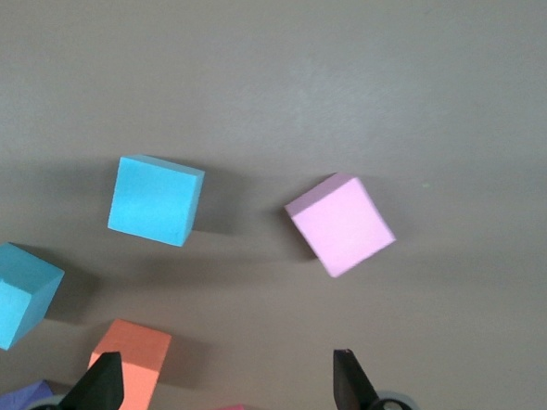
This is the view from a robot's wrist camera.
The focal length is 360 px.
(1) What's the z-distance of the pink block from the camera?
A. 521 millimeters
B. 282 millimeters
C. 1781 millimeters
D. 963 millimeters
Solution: B.
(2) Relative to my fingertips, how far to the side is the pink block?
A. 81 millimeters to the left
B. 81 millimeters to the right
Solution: B.
